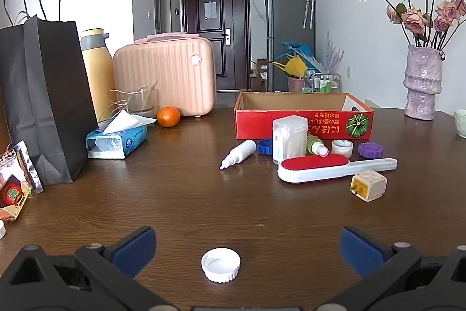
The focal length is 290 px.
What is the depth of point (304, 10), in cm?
295.8
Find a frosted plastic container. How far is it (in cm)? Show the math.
Location: (289, 130)
Edges: (272, 139), (306, 139)
Size in the image = 306 - 272 = 34 px
True size: about 6.2 cm
Depth = focal length * true size / size in the image = 290 * 6.2 / 34 = 52.9 cm
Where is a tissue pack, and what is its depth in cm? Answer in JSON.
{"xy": [114, 146], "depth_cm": 56.5}
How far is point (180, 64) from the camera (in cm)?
76.3
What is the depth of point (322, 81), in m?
2.171
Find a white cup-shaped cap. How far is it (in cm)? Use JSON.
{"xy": [221, 263], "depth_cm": 29.4}
